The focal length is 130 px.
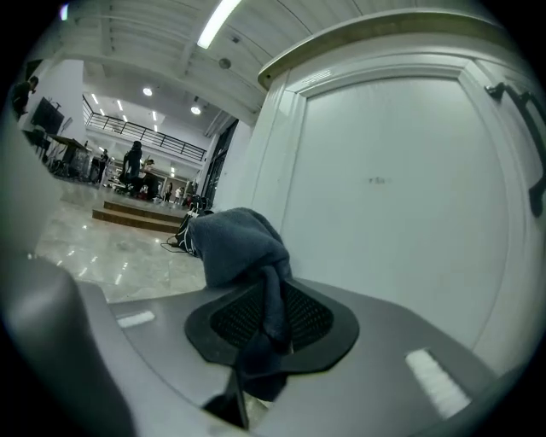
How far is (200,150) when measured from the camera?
5.253 meters

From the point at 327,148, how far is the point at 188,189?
6331mm

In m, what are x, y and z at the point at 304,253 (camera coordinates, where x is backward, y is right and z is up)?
(-0.103, 0.024, -0.031)

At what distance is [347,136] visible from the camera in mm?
94

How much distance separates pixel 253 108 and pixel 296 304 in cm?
348.5

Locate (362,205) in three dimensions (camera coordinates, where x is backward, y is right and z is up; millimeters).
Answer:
(-80, 61, 7)

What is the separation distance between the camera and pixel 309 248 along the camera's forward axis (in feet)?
0.331

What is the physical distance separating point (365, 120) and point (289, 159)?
8.2 centimetres

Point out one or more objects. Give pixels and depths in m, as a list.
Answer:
- cloth (243, 244): 0.097 m

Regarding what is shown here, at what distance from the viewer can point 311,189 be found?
0.359 ft

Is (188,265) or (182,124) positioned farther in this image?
(182,124)

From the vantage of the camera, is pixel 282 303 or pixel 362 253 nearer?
pixel 362 253

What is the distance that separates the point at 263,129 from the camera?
0.174 metres

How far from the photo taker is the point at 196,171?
5520 millimetres

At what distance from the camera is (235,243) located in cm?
9.7

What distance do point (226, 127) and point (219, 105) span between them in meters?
2.921

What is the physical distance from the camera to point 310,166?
0.374 feet
